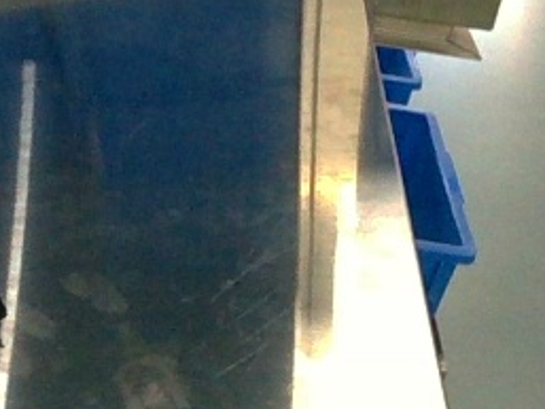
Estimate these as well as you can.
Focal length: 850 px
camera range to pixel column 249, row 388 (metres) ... 0.363
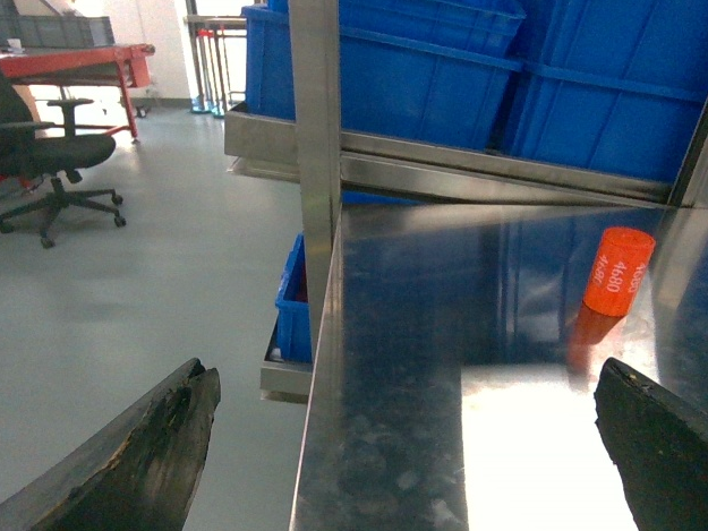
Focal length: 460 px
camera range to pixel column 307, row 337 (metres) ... 1.032
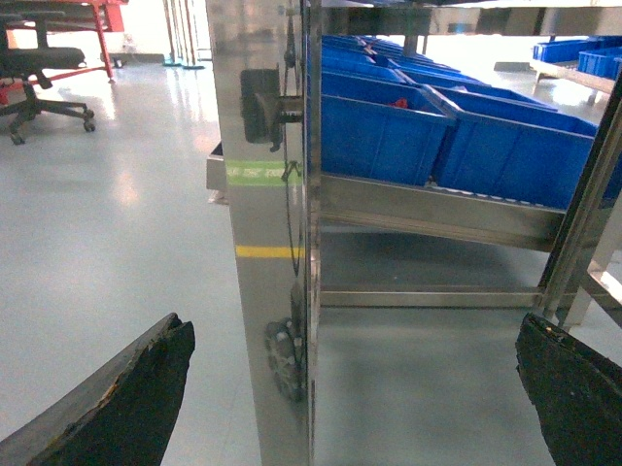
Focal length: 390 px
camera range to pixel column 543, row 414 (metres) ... 0.090
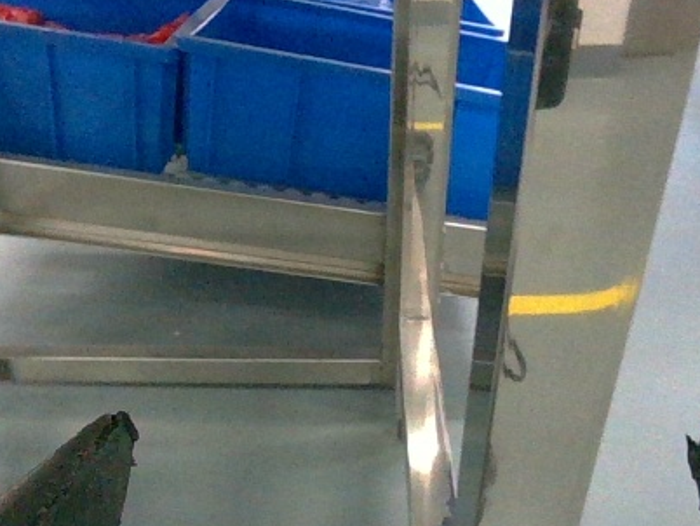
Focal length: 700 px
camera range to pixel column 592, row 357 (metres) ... 0.195
